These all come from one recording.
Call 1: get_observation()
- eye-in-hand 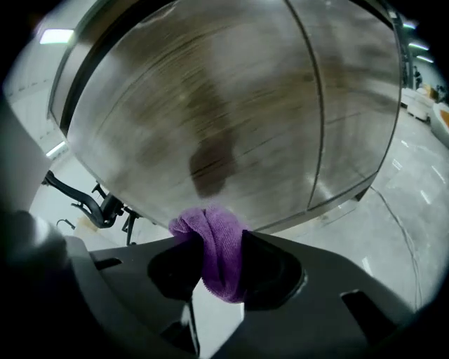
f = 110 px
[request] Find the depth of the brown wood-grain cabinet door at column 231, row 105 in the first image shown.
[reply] Around 3.6 inches
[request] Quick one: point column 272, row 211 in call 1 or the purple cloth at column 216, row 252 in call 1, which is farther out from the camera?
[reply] Point column 272, row 211 in call 1
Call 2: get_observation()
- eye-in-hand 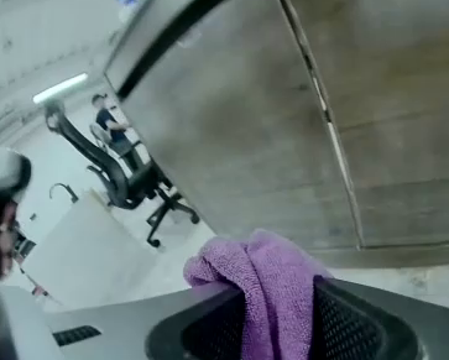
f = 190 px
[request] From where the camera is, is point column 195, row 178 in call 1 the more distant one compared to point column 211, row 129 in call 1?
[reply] Yes
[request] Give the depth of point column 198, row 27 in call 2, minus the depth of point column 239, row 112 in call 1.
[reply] 4.6 inches
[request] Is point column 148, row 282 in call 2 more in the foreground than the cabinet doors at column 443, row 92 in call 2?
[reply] No
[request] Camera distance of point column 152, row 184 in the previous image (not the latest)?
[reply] Around 5.7 inches
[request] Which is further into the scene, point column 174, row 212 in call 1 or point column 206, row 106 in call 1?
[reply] Point column 174, row 212 in call 1
